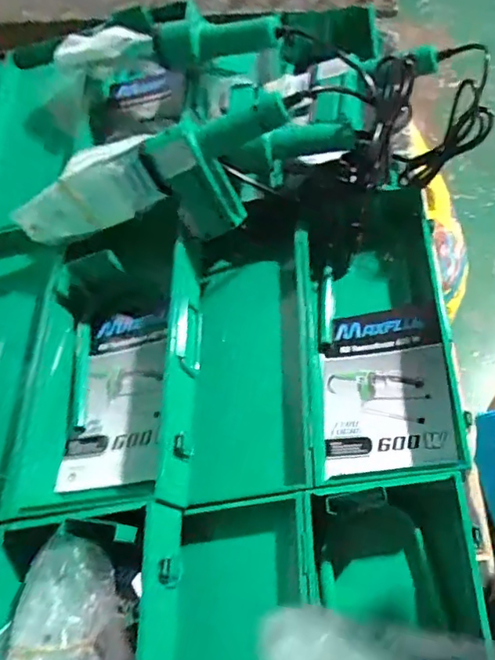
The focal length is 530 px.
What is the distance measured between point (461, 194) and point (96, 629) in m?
1.440

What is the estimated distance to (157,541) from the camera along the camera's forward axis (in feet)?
1.615

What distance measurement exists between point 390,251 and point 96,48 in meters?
0.451

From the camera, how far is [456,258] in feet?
3.799

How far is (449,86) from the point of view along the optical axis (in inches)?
65.94

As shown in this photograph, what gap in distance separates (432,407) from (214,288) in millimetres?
300

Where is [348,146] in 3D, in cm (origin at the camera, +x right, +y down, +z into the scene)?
(12.9, -20.9, 63.0)

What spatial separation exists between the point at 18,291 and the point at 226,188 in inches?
11.81

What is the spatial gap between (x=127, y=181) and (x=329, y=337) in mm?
273

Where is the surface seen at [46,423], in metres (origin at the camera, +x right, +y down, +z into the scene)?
(-0.211, 0.114, 0.681)

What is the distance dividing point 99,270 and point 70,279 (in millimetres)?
33

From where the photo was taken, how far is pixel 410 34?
1.767 metres

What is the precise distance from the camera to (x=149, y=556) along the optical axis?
0.477m

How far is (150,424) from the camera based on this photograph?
590 mm

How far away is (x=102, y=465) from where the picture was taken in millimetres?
594

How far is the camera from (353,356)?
60.5cm

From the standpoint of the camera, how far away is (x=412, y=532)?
483mm

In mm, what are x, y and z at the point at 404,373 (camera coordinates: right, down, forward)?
(183, 52, 573)
